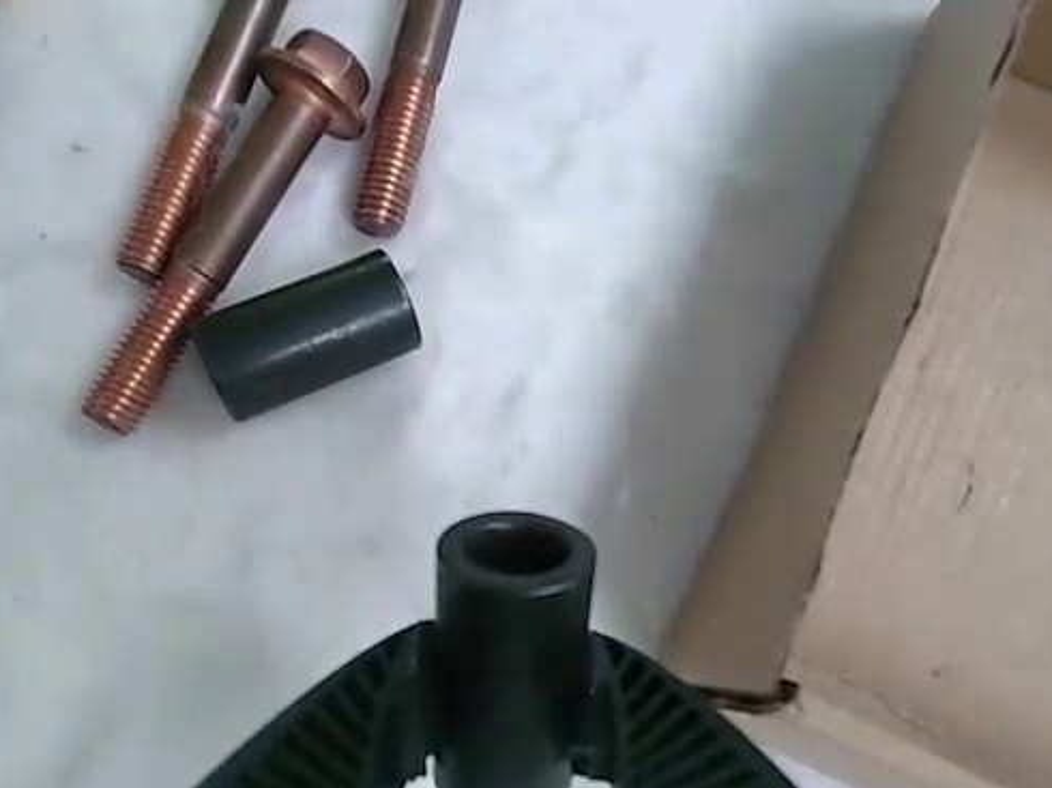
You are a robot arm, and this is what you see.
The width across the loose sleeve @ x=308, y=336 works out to 1.7 cm.
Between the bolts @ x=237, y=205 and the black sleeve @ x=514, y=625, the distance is 9.8 cm.
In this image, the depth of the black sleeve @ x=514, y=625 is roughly 11.2 cm.
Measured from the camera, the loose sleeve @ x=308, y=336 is 16.1 cm away.
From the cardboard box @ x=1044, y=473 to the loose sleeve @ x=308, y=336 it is 14.0 cm.
